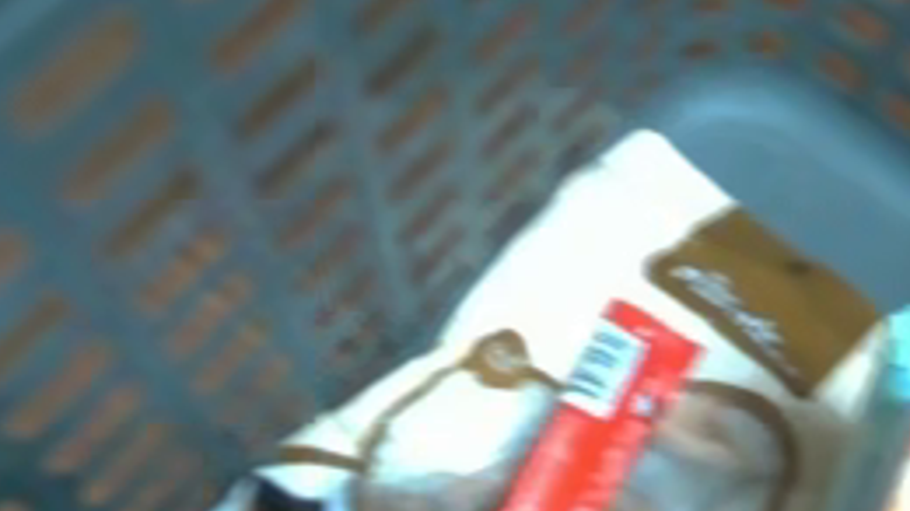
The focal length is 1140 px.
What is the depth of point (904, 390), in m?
0.280
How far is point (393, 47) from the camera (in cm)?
25.7
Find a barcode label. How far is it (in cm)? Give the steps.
Location: (614, 351)
Endpoints: (584, 412), (625, 330)
Size in the image = √((625 - 584)² + (412 - 330)²) = 92 px
Actual size ≈ 3.1 cm
Depth = focal length × actual size / size in the image = 1140 × 3.1 / 92 = 38.4 cm
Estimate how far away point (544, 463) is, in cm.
34.9
